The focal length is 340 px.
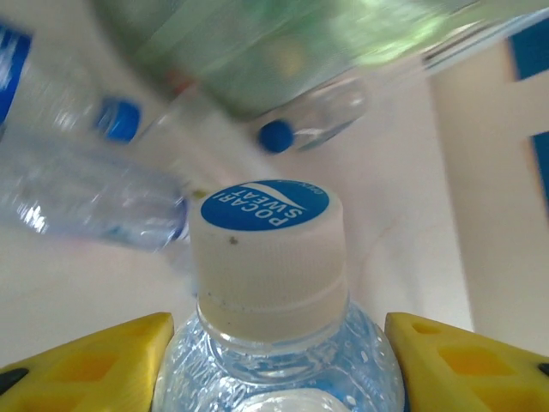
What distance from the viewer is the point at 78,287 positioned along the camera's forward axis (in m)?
0.221

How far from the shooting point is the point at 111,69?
266 mm

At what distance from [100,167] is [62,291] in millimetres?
84

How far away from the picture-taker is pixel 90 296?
0.225 m

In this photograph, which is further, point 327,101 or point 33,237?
point 327,101

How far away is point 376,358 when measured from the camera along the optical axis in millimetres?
70

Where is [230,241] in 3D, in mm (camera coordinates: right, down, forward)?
(-7, 6, 57)

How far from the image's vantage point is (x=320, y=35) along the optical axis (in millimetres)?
196

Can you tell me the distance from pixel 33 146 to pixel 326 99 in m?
0.269

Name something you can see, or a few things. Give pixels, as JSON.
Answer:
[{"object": "clear bottle", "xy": [268, 257]}]

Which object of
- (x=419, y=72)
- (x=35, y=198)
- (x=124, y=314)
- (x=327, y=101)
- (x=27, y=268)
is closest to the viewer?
(x=35, y=198)

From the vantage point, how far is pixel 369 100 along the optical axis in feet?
1.698

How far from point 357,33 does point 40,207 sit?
19.8 cm

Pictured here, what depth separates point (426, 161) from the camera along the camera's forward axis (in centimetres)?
60.2

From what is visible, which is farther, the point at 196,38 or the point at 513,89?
the point at 513,89

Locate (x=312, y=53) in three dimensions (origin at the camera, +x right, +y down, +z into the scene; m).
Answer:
(0.024, -0.097, 0.215)

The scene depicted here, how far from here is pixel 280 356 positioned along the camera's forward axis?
63mm

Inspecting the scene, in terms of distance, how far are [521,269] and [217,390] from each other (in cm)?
70.6
